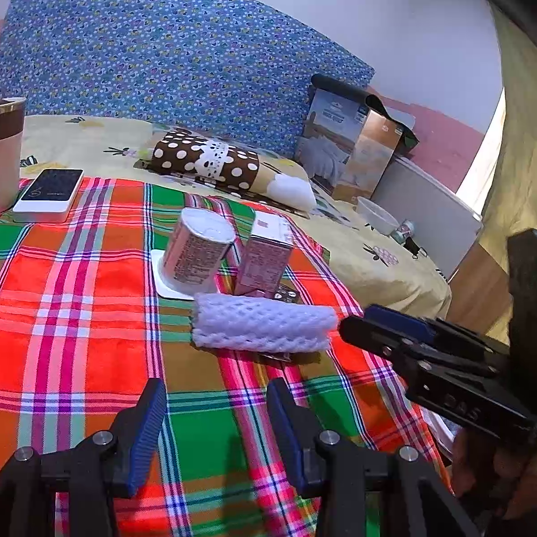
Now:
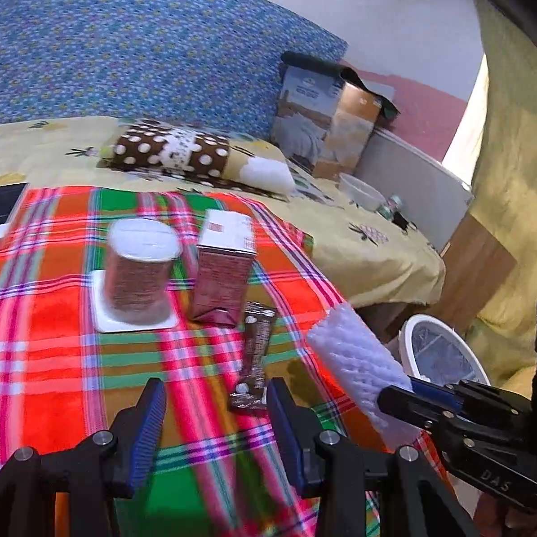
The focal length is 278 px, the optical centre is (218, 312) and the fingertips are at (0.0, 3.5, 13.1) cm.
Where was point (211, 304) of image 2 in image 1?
[254, 285]
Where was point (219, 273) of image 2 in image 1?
[264, 259]
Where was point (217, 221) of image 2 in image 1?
[263, 219]
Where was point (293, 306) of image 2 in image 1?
[314, 300]
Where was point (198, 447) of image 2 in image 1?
[238, 393]
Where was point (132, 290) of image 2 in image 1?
[195, 264]
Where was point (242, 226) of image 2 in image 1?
[282, 225]
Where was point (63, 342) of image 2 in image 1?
[126, 300]
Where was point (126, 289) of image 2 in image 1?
[190, 262]
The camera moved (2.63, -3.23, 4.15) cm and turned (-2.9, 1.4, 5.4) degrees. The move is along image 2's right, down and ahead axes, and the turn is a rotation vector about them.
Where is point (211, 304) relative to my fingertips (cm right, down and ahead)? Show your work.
Match in image 1: (254, 285)
Lens distortion: small
Corrected for the turn = (254, 285) rotated by (2.9, -1.4, -5.4) degrees = (244, 268)
Parallax in y = 268 - 304 = -36 px
Pixels from centre = 268 - 312 = -44 px
Depth = (focal length * move down - pixels from centre * move ahead) / parallax = (278 * (-3.23) - (-44) * 4.15) / (-36) = (-897.94 - (-182.6)) / (-36) = -715.34 / (-36) = 19.9 cm
Right of the camera = (x - centre x) * depth / focal length = (211 - 218) * 19.9 / 278 = -0.5 cm
Down from the camera = (y - centre y) * depth / focal length = (304 - 312) * 19.9 / 278 = -0.6 cm
From the fingertips = (right, down, depth) - fingertips = (-0.5, -0.6, 19.9) - (0.0, 3.5, 13.1) = (-0.5, -4.1, 6.8) cm
Between the fingers? no
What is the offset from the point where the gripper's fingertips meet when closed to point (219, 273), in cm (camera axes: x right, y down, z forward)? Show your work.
Match in image 1: (264, 259)
Lens distortion: small
Corrected for the turn = (264, 259) rotated by (2.9, -1.4, -5.4) degrees = (252, 241)
Parallax in x = 252 - 219 = 33 px
Pixels from centre = 252 - 218 = 34 px
Depth = (focal length * move right - pixels from centre * move ahead) / parallax = (278 * 2.63 - 34 * 4.15) / 33 = (731.14 - 141.1) / 33 = 590.04 / 33 = 17.9 cm
Right of the camera = (x - centre x) * depth / focal length = (219 - 218) * 17.9 / 278 = 0.1 cm
Down from the camera = (y - centre y) * depth / focal length = (273 - 312) * 17.9 / 278 = -2.5 cm
From the fingertips = (right, down, depth) - fingertips = (0.1, -2.5, 17.9) - (0.0, 3.5, 13.1) = (0.1, -6.0, 4.8) cm
Between the fingers? no
